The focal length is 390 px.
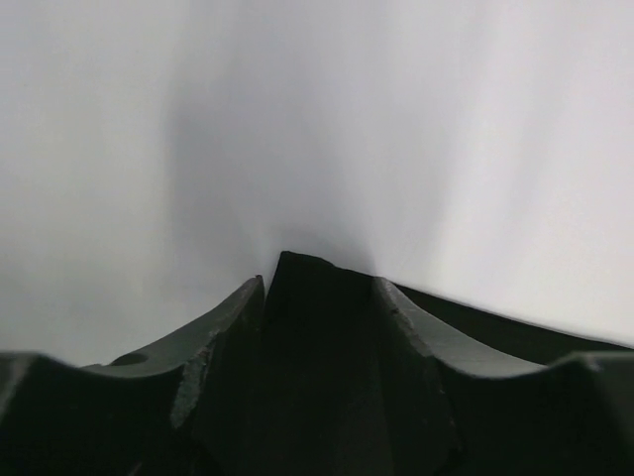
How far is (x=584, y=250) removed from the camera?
157 mm

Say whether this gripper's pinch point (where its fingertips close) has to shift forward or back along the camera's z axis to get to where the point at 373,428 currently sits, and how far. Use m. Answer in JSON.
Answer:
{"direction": "forward", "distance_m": 0.021}

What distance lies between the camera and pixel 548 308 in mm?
162

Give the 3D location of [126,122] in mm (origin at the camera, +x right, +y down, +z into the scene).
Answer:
(-73, -44, 143)

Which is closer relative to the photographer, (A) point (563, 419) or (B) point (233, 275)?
(A) point (563, 419)

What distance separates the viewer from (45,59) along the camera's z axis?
0.455 feet

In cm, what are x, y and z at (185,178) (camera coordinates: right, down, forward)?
(-5.2, -2.4, 14.8)

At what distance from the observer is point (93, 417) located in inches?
1.78

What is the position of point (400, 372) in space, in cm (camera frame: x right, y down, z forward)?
(2.0, 3.3, 9.9)

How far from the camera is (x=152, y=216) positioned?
15.1cm

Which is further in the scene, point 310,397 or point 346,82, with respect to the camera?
point 310,397

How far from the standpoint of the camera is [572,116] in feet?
0.48

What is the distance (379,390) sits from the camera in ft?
0.55

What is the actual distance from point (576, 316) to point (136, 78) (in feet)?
0.65

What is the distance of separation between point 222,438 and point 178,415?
0.105 feet

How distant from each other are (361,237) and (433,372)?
0.09 m

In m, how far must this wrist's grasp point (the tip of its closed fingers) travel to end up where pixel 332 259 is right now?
0.01

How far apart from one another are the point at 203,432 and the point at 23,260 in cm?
12.9

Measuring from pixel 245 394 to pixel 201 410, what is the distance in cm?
4.3

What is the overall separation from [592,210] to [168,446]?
16.8cm

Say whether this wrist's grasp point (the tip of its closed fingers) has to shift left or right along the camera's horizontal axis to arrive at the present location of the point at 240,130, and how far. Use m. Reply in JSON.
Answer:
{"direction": "left", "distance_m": 0.028}

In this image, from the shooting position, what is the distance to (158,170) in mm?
147

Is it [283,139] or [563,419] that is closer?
[563,419]

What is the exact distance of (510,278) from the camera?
15.9 cm

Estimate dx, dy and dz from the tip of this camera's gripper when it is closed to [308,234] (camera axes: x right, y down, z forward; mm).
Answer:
(-3, -20, 3)
